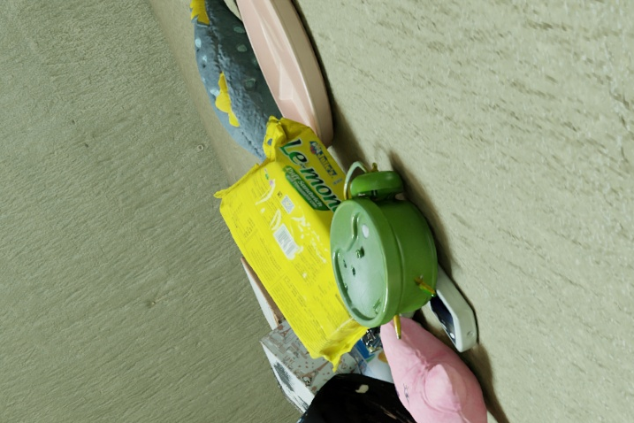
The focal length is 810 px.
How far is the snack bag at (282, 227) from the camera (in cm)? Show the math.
Edges: (271, 118), (335, 367)
Actual size ≈ 27.5 cm
Apparent size = √((335 − 271)² + (367 − 118)²) = 257 px
Distance = focal length × actual size ÷ apparent size = 810 × 27.5 ÷ 257 = 86.7 cm
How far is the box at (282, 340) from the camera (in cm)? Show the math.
Edges: (241, 259), (361, 359)
Actual size ≈ 23.0 cm
Apparent size = √((361 − 241)² + (359 − 259)²) = 156 px
Distance = focal length × actual size ÷ apparent size = 810 × 23.0 ÷ 156 = 119.4 cm
